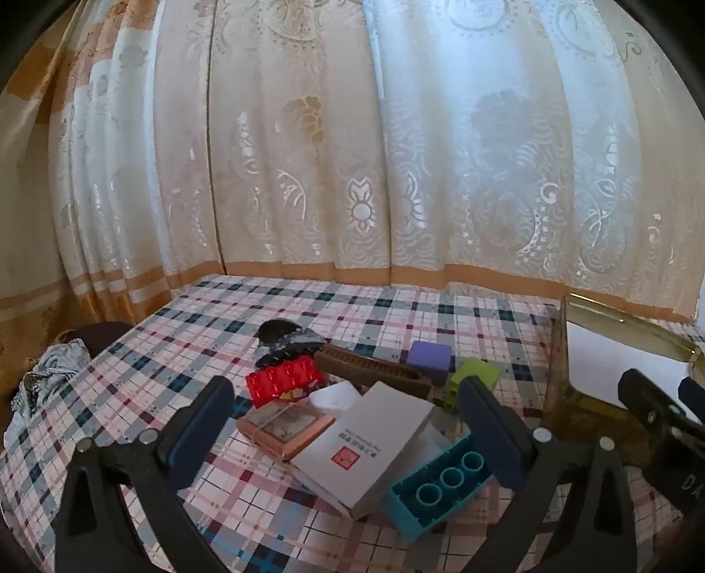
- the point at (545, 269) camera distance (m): 0.318
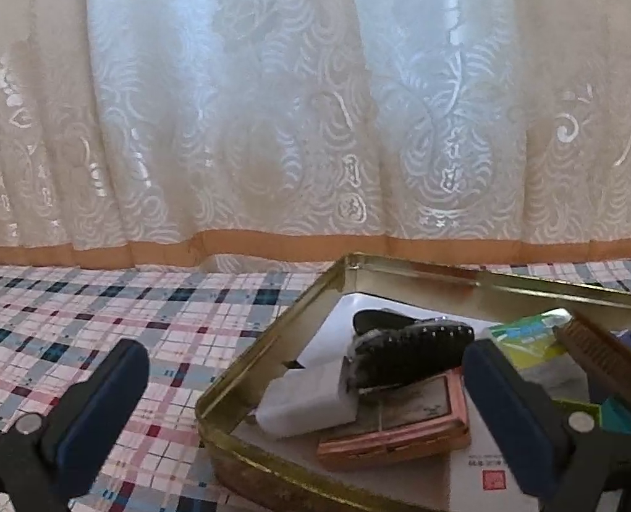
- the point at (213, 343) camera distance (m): 0.285
